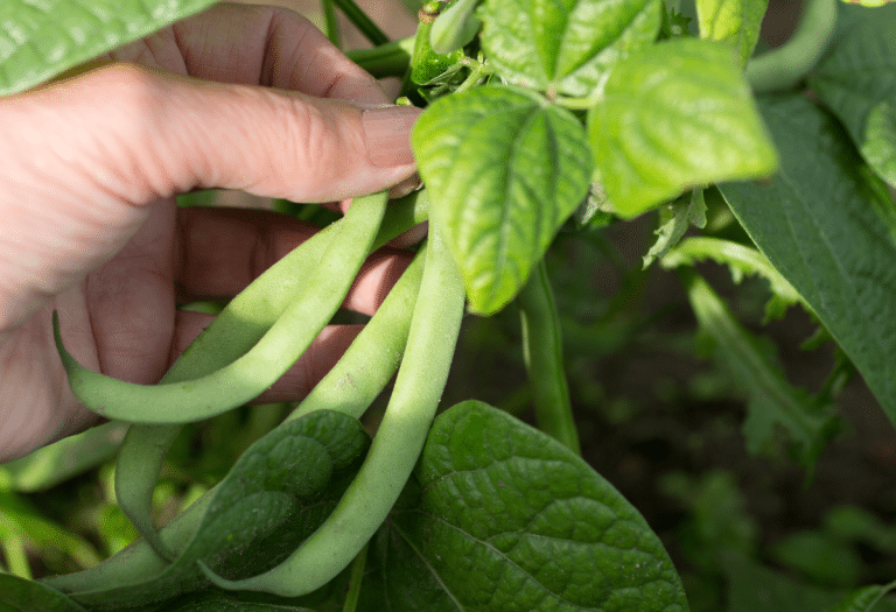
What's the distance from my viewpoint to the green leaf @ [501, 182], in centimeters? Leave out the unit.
16.5
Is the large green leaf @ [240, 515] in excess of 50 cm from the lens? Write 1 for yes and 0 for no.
0
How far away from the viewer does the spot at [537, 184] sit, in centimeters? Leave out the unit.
16.6
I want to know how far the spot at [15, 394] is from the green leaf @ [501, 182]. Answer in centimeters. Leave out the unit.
15.8
